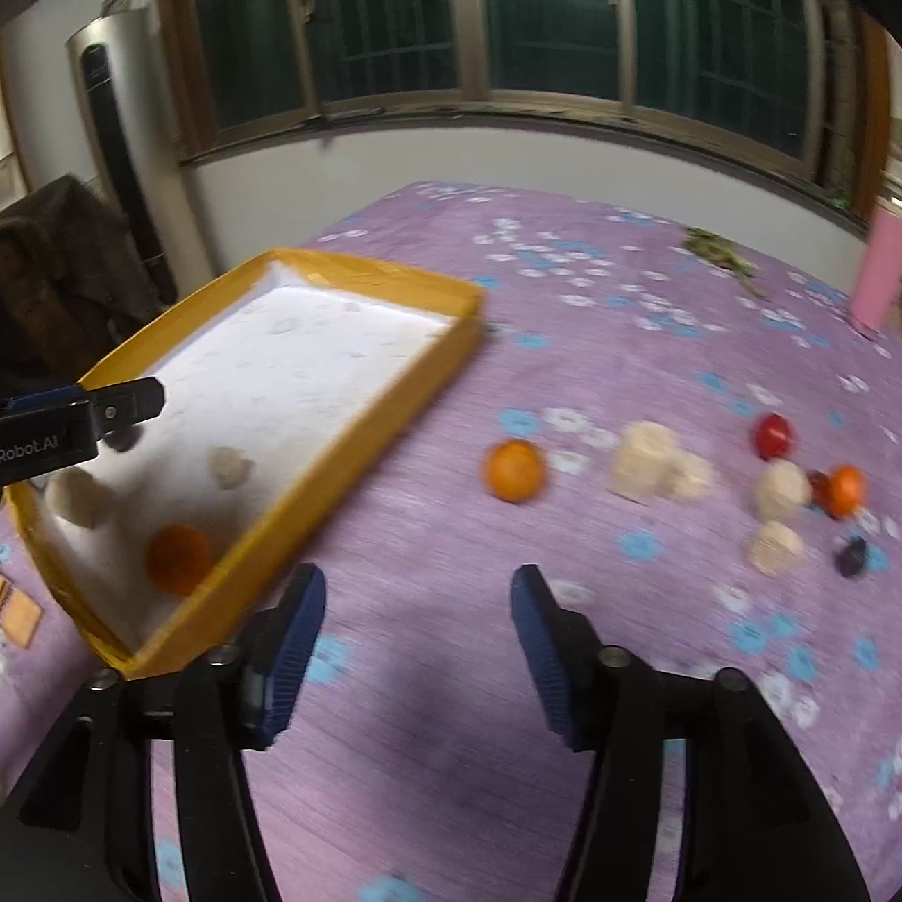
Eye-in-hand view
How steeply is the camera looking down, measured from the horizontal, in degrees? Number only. 49
